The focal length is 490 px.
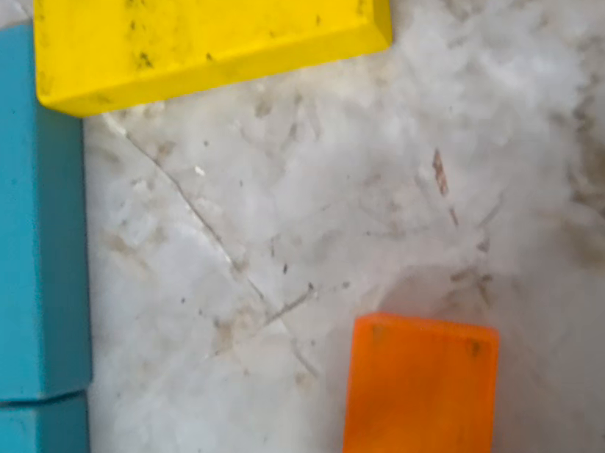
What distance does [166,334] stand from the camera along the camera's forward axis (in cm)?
13.3

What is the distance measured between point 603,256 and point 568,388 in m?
0.026

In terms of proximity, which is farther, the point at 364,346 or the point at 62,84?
the point at 62,84

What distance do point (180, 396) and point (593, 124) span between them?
0.113 meters

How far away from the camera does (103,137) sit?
146 millimetres

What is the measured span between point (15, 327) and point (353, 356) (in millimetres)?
87

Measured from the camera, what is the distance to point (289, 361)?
118mm

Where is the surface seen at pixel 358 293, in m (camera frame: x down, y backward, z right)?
(0.014, -0.112, 0.013)

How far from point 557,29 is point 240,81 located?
7.5 cm

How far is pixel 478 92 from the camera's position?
10.3 centimetres

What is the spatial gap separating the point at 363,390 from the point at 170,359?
58 mm

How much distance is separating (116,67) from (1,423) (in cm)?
8.6

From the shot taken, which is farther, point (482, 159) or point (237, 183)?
point (237, 183)

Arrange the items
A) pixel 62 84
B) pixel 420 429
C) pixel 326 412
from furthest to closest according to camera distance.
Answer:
pixel 62 84
pixel 326 412
pixel 420 429

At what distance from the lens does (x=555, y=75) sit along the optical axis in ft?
0.317

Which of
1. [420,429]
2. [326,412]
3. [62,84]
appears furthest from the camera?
[62,84]

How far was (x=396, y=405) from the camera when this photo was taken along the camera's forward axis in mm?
92

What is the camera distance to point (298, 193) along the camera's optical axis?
0.395 ft

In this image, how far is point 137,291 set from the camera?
137mm

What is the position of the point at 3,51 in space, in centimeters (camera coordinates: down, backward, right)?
(-4.1, -14.3, -7.4)

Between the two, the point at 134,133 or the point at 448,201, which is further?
the point at 134,133

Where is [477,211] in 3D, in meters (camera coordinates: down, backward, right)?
(-0.003, -0.102, 0.038)

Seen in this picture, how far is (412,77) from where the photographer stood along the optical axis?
110 millimetres
